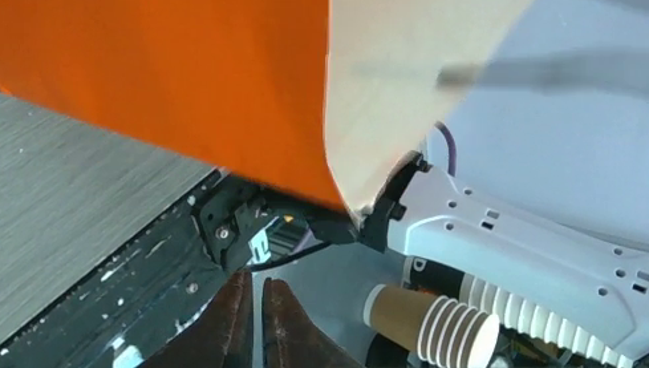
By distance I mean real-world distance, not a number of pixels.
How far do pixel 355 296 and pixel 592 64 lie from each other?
38.8 centimetres

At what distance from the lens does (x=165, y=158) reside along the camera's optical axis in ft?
1.467

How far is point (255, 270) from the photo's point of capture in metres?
0.566

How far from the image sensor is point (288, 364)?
83mm

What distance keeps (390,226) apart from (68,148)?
241mm

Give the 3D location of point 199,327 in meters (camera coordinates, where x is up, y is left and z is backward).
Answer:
(-0.026, 0.022, -0.099)

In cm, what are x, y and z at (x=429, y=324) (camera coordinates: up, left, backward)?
(-17.8, -13.0, -73.3)

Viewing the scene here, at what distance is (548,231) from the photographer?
0.429 metres

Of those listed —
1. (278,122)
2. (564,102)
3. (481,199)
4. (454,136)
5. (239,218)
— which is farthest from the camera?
(454,136)

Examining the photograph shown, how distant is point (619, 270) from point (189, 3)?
36.2 centimetres

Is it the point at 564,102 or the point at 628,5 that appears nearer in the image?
the point at 628,5

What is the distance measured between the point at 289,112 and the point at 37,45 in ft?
0.424

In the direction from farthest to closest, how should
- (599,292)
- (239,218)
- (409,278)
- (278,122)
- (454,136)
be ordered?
(409,278) → (454,136) → (239,218) → (599,292) → (278,122)

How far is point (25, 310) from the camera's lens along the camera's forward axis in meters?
0.369

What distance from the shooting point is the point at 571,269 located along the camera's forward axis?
1.343 feet

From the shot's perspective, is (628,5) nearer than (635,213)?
Yes

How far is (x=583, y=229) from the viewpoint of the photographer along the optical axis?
774 mm

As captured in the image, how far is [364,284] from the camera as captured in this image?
0.783 metres

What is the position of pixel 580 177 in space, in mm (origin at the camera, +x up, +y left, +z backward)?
(7, -309, -733)

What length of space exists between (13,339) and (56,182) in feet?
0.366

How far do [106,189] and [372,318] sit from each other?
48.5 cm

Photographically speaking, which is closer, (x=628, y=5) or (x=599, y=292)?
(x=599, y=292)

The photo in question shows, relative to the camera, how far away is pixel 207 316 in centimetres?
10.5
